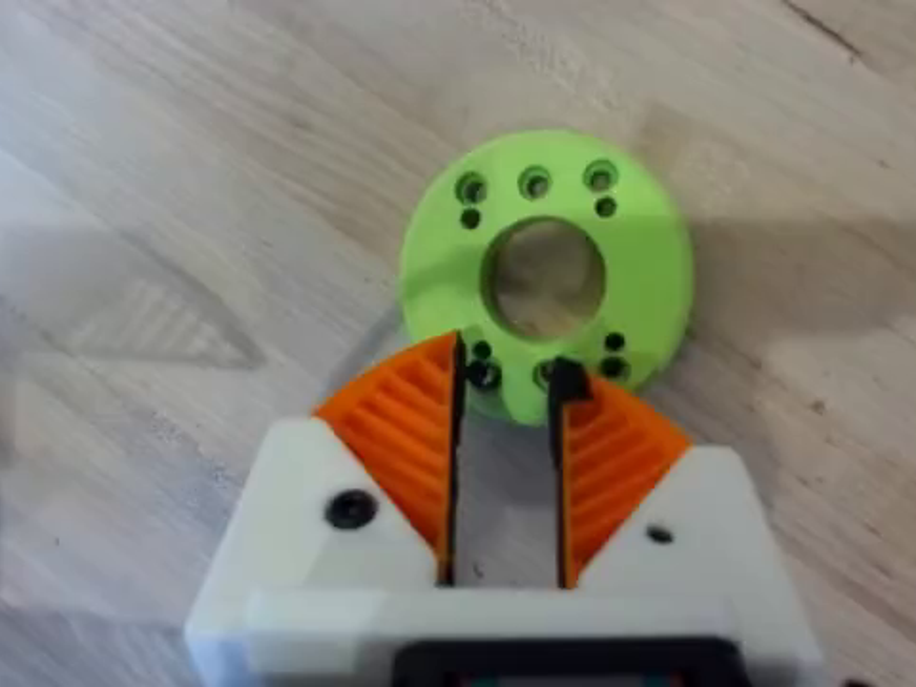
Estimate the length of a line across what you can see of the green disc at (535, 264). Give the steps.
Physical size ≈ 8.5 cm
Edges: (445, 168), (645, 381)
Size in the image = √((645 - 445)² + (381 - 168)²) = 292 px
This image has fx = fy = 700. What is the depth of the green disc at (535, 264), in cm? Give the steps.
Depth = focal length × physical size / size in the image = 700 × 8.5 / 292 = 20.4 cm
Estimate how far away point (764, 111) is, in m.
0.214
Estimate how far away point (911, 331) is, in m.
0.213
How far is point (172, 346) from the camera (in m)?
0.244
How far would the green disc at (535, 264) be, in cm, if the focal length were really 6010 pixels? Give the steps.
Depth = focal length × physical size / size in the image = 6010 × 8.5 / 292 = 174.9 cm
